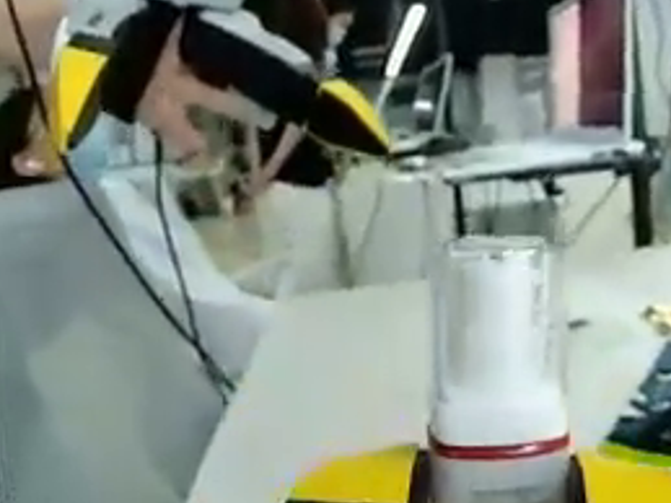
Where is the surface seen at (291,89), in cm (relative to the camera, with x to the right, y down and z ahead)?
(-2.4, -7.8, 26.2)

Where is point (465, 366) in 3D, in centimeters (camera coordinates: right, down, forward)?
(2.3, 2.1, 9.7)

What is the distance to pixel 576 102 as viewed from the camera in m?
0.77

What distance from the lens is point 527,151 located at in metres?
0.73

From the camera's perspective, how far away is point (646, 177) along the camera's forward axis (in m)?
0.70

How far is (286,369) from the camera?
16.36 inches

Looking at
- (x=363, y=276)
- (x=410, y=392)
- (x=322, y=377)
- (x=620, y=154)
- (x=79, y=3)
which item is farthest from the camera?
(x=363, y=276)

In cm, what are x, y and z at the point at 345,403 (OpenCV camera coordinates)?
(0.3, 9.8, 34.8)

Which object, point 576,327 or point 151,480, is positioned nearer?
point 151,480

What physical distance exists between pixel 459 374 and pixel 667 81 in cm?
476.3

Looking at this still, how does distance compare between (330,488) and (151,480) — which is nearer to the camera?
(330,488)

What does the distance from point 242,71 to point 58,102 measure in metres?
0.11

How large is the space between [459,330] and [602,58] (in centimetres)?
70.6

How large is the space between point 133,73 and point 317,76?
0.11 m

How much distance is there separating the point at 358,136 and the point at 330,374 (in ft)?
0.67

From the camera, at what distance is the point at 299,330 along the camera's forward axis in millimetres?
505

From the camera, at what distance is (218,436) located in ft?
1.05

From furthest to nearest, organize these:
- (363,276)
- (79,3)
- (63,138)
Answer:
(363,276) > (79,3) > (63,138)

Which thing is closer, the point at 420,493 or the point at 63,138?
the point at 420,493

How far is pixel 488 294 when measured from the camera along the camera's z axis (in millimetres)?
94

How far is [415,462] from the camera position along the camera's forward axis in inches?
4.06

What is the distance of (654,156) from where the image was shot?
2.055ft

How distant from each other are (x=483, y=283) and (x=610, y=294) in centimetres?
44.2
